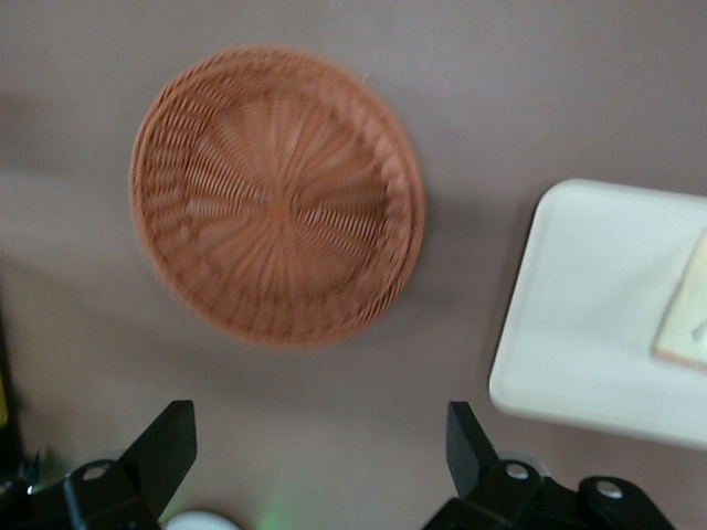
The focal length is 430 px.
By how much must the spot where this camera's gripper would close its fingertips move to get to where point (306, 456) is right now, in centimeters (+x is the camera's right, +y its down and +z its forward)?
(-5.6, 20.0, 41.6)

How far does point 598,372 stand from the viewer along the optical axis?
1.571ft

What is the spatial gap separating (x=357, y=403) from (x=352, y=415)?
0.066 ft

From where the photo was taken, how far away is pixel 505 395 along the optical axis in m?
0.504

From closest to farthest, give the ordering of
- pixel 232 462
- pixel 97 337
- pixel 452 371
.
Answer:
pixel 452 371 → pixel 97 337 → pixel 232 462

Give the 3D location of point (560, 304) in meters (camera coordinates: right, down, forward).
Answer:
(0.219, 0.036, 0.458)

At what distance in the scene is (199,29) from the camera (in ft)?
1.370

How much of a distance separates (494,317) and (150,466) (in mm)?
416

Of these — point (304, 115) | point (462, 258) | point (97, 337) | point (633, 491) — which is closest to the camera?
point (633, 491)

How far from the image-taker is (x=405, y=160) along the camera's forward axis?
375mm

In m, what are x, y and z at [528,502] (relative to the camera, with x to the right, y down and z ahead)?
(0.038, 0.051, 0.093)

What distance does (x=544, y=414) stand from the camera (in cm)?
50.7

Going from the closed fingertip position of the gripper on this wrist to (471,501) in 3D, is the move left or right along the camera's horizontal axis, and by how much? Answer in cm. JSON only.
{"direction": "right", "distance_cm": 3.6}

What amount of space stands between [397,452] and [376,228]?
0.303 meters

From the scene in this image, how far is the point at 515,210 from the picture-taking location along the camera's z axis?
17.10 inches

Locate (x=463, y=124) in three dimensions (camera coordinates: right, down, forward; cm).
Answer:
(10.3, -14.2, 41.3)

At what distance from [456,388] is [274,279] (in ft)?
0.823

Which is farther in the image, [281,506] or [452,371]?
[281,506]

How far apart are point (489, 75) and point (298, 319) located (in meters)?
0.311

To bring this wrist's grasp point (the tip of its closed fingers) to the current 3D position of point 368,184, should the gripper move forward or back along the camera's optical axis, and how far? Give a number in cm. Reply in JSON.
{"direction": "forward", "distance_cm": 26.9}

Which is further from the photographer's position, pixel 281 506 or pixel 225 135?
pixel 281 506

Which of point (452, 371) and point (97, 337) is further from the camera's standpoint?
point (97, 337)

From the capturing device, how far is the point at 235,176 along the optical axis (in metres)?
0.447

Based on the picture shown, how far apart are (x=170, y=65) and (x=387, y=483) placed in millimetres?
564

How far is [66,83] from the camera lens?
0.454m

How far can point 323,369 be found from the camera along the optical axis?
53.0 centimetres

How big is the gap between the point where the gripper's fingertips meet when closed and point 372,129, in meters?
0.293
